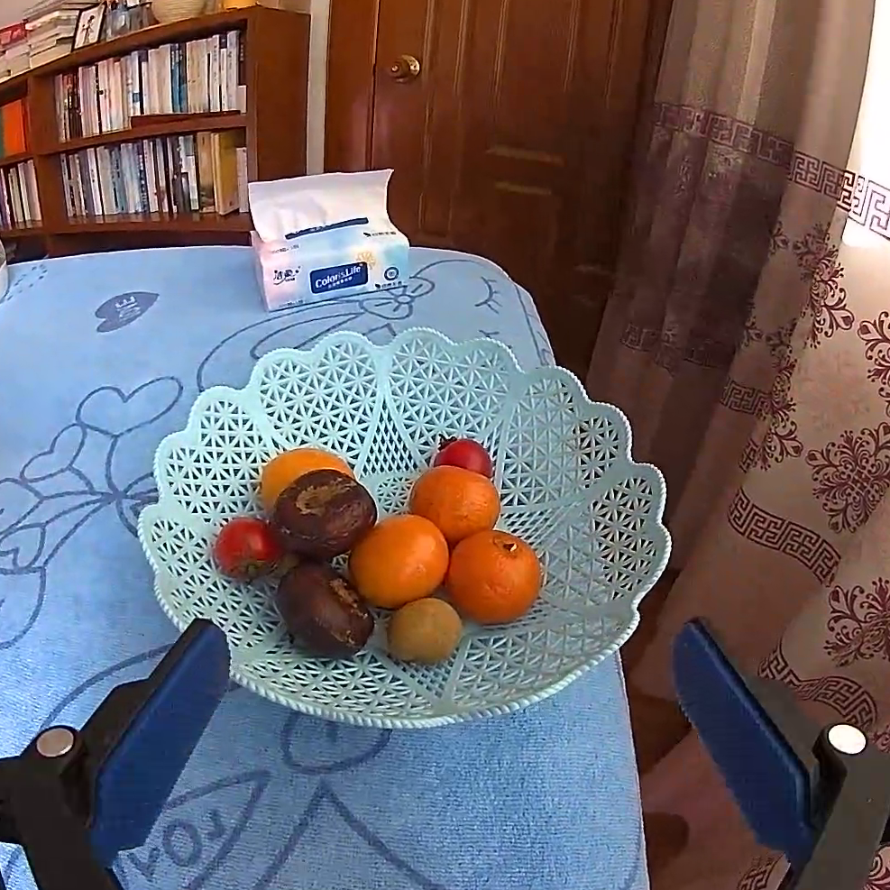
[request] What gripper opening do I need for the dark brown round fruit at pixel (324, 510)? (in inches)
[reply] 1.5 in or so.
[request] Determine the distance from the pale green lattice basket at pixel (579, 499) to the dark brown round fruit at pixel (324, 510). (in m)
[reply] Around 0.121 m.
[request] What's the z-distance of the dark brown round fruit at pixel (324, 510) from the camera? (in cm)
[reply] The dark brown round fruit at pixel (324, 510) sits about 20.9 cm away.
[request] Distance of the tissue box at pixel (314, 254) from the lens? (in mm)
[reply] Depth: 413 mm.
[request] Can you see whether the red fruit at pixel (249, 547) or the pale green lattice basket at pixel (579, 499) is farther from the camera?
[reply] It's the pale green lattice basket.
